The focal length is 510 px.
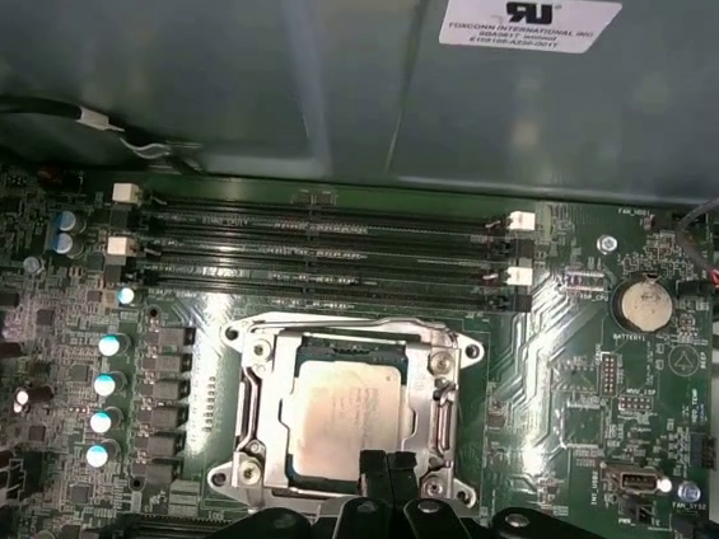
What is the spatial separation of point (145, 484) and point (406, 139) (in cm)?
16.0

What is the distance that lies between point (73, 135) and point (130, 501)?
13.7 centimetres

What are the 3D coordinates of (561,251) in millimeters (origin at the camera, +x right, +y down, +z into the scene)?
(81, -7, 203)

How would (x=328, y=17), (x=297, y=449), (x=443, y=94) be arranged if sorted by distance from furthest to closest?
1. (x=297, y=449)
2. (x=443, y=94)
3. (x=328, y=17)

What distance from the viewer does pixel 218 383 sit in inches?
7.65

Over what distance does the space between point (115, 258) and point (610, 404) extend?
0.196 meters

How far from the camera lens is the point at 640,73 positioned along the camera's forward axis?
11.0 centimetres

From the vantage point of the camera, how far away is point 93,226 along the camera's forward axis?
7.90 inches

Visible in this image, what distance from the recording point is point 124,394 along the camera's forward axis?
193 mm

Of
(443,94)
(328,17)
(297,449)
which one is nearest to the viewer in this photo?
(328,17)

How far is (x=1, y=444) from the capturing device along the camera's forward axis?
0.625ft

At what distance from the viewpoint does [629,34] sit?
9.7 cm

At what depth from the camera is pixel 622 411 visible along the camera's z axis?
196mm

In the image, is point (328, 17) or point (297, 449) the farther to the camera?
point (297, 449)

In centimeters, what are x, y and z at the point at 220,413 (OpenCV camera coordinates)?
(-5.4, 5.6, 19.3)

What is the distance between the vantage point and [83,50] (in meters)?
0.121

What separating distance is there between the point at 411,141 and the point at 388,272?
57mm

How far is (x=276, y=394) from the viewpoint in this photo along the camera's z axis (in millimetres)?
188

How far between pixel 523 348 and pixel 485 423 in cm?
3.3

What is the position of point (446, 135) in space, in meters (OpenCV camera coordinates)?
(0.026, -0.040, 0.152)

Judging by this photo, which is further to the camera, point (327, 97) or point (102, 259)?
point (102, 259)

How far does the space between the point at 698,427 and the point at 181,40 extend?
0.732 feet

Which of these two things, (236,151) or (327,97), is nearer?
(327,97)
